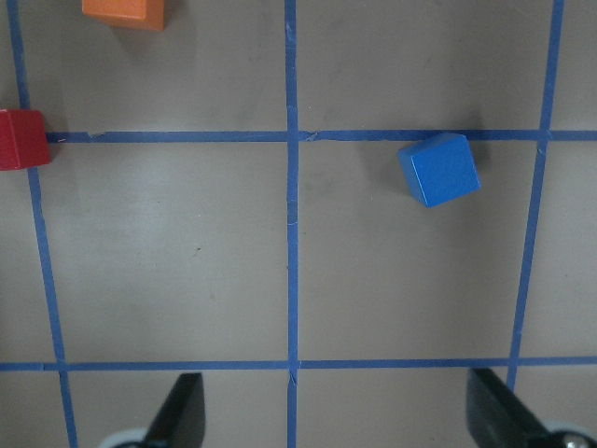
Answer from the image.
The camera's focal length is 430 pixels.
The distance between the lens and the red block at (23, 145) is 371 millimeters.
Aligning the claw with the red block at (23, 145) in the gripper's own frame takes 250 millimeters to the left and 101 millimeters up.
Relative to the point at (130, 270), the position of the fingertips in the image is lower.
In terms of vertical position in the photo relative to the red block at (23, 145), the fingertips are further down.
